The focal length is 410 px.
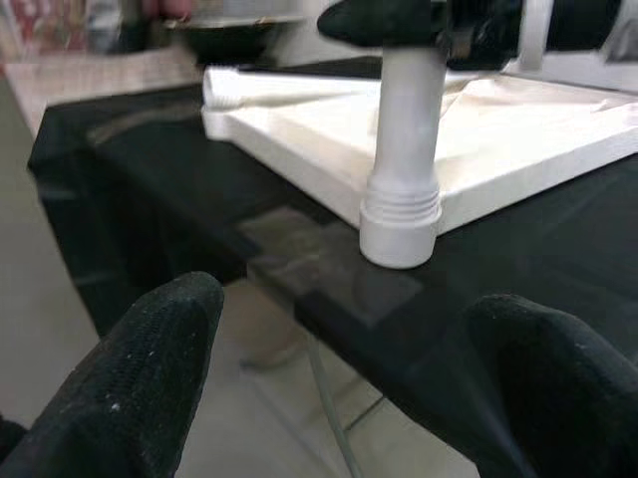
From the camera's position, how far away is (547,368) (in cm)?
7.3

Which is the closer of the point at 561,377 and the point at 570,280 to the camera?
the point at 561,377

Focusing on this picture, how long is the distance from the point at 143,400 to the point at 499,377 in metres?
0.072

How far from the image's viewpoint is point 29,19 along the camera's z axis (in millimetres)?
1045

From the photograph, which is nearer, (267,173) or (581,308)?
(581,308)

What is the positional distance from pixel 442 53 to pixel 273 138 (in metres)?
0.237

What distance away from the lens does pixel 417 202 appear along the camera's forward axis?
26.3 cm

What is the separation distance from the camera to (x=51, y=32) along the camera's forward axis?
3.546 feet

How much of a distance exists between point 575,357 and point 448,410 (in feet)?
0.476

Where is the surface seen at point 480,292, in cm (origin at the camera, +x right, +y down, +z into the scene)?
(10.5, 3.5, 26.3)

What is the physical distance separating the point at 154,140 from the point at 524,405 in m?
0.553

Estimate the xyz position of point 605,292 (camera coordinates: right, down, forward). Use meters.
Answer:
(0.185, 0.035, 0.260)

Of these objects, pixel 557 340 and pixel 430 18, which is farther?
pixel 430 18

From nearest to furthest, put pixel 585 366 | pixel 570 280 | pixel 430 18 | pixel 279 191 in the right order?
pixel 585 366, pixel 430 18, pixel 570 280, pixel 279 191

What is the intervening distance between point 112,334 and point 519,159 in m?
0.373

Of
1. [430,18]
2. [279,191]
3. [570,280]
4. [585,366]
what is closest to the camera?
[585,366]

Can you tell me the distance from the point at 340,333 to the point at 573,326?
0.178 meters

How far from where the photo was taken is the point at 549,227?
328mm

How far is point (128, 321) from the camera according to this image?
0.239ft

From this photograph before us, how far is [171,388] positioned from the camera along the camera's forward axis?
0.071 meters

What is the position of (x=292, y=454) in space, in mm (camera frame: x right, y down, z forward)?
(-57, 455, 848)

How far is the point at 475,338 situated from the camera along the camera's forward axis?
98 mm

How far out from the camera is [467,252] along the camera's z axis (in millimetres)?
302
